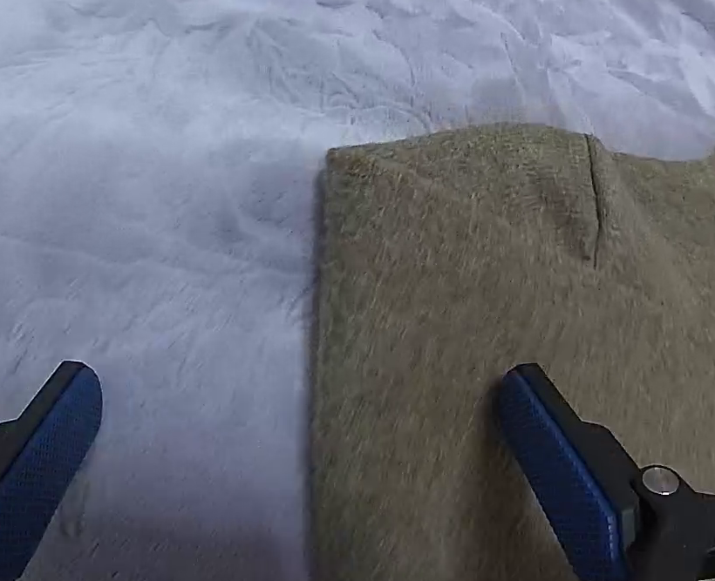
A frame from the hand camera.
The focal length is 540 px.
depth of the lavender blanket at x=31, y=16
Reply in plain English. That's 139 mm.
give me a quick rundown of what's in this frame An olive-brown piece of fabric, apparently a knit garment, lies on a soft pale lavender surface, with two blue-padded gripper fingers in the foreground.
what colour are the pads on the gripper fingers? The pads are dark blue.
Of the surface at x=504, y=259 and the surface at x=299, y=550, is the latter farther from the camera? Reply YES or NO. NO
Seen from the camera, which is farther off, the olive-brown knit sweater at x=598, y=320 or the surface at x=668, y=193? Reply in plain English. The surface at x=668, y=193, it's more distant.
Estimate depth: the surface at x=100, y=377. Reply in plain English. I'd say 110 mm.
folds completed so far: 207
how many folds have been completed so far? 207 folds have been completed so far.
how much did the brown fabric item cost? Can't tell from the photo.
